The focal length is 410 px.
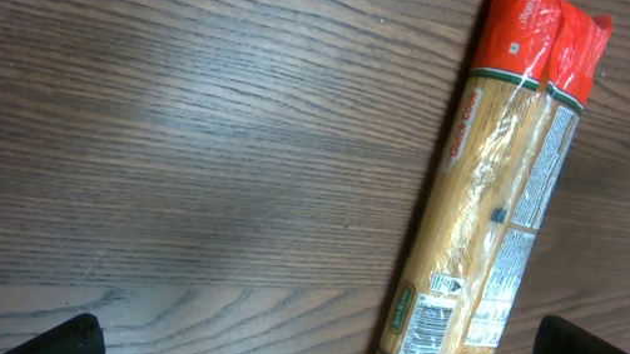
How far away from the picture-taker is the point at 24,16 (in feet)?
0.546

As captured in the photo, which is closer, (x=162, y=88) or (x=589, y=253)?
(x=162, y=88)

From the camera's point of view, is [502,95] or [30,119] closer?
[30,119]

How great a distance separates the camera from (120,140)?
188mm

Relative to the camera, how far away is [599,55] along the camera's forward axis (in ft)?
0.802

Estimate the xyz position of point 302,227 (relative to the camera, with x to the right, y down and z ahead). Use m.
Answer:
(-0.007, 0.029, 0.230)

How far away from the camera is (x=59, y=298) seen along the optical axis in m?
0.190

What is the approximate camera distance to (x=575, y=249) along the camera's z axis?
0.321m

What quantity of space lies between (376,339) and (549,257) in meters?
0.155

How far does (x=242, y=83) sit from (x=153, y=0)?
53 mm

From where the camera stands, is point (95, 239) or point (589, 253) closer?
point (95, 239)

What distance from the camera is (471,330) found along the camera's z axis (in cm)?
25.3

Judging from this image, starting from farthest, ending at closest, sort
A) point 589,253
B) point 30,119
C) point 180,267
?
1. point 589,253
2. point 180,267
3. point 30,119

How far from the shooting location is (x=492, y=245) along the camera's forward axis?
24.4 centimetres

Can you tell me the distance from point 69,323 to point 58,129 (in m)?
0.124

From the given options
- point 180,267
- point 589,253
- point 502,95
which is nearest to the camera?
point 180,267

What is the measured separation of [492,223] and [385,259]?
6.8cm

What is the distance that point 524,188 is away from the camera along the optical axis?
24.2 centimetres

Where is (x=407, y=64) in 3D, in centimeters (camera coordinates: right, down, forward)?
(5.3, -6.4, 23.5)

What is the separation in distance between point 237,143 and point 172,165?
0.034 metres

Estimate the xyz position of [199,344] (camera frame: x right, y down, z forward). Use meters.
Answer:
(-0.064, 0.093, 0.221)

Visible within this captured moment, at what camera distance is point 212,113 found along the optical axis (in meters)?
0.201

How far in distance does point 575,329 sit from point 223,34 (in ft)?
0.591
